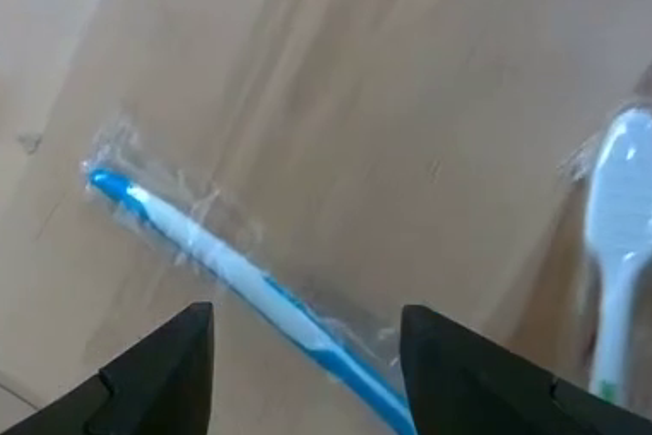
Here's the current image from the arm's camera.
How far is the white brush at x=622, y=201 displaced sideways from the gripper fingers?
7.1 centimetres right
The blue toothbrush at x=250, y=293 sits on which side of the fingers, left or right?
left
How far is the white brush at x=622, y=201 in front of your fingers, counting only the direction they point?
2.0 centimetres
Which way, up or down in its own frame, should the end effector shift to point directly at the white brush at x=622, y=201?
up
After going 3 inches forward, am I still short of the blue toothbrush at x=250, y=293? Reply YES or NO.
NO
